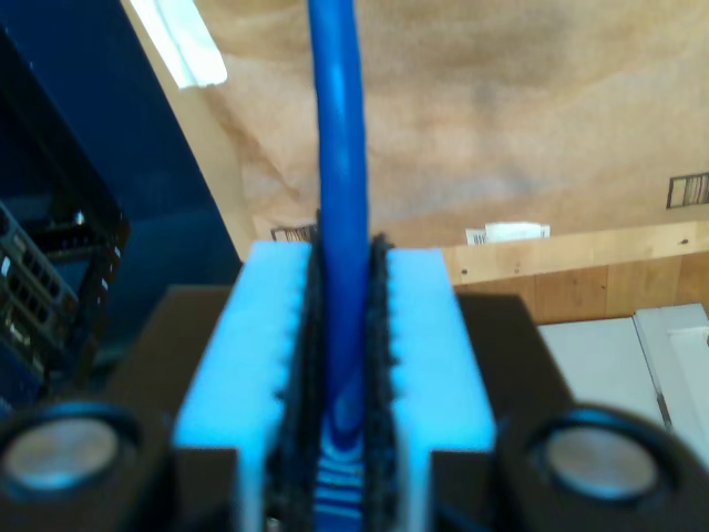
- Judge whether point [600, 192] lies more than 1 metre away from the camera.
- No.
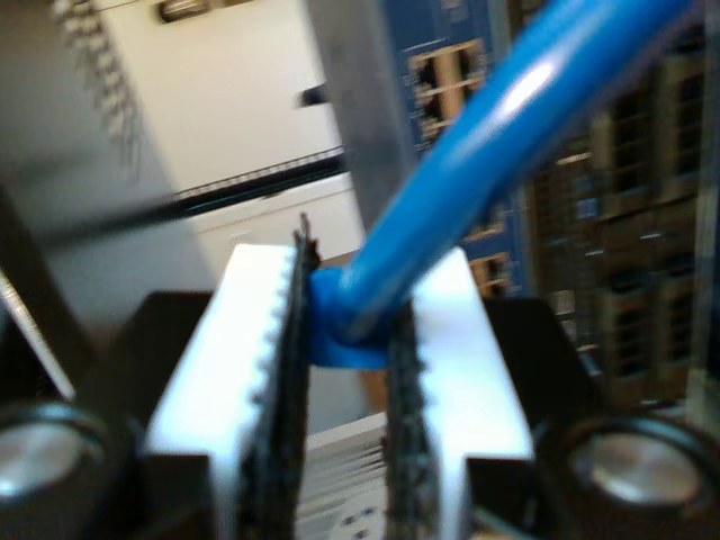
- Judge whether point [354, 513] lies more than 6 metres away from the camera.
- No.
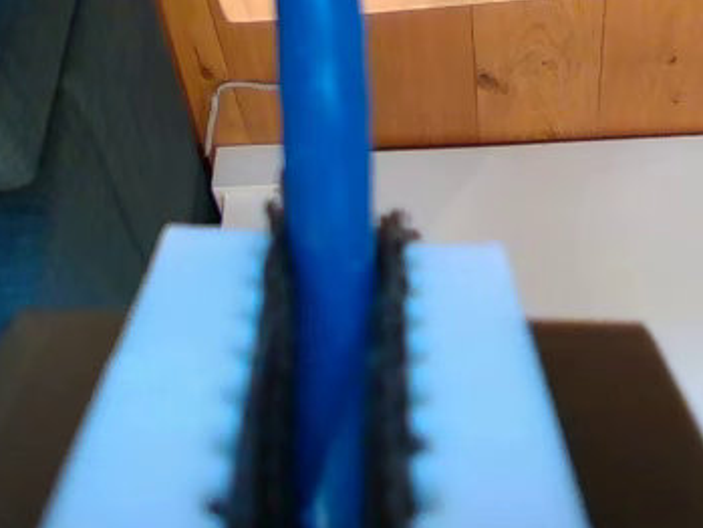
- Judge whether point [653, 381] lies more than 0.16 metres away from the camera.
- No.
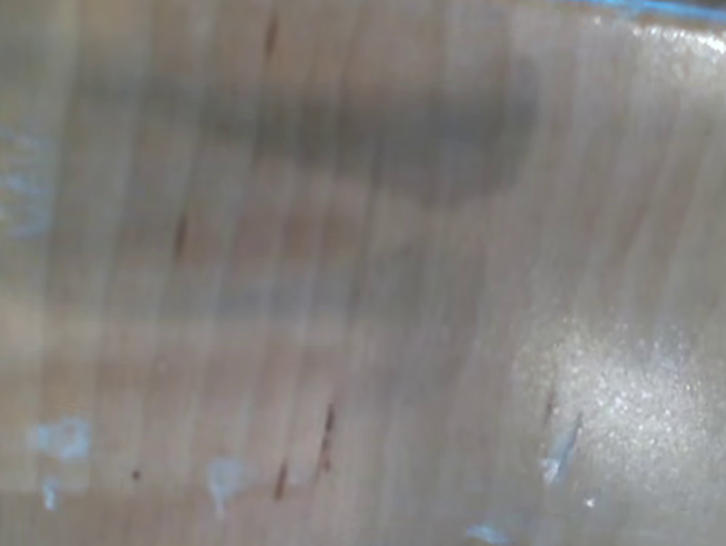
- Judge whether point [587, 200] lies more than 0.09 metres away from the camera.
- Yes.
